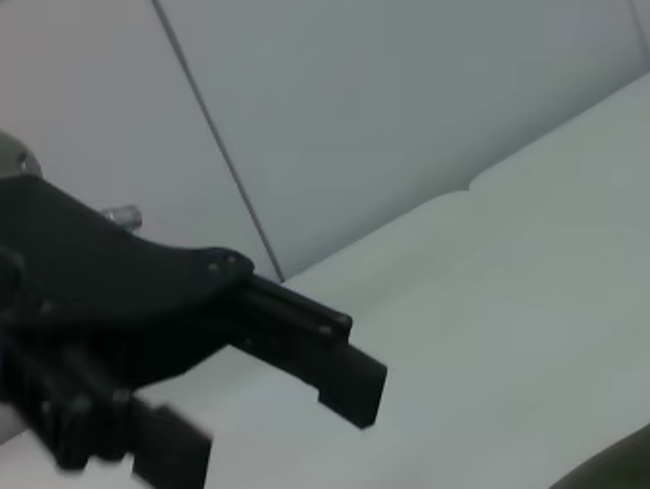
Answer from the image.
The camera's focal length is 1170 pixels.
Which is further off, the point at [213, 375] or the point at [372, 53]? Answer in a sentence. The point at [372, 53] is more distant.
Which is nearer to the camera, would you say: the point at [300, 205] or the point at [499, 378]? Answer in a sentence. The point at [499, 378] is nearer the lens.
the depth at the point at [633, 482]? A rough figure will do. Tell me briefly. About 497 mm.
Of the two, the point at [454, 304] and the point at [88, 176], which one is farther back? Answer in a sentence. The point at [88, 176], it's more distant.
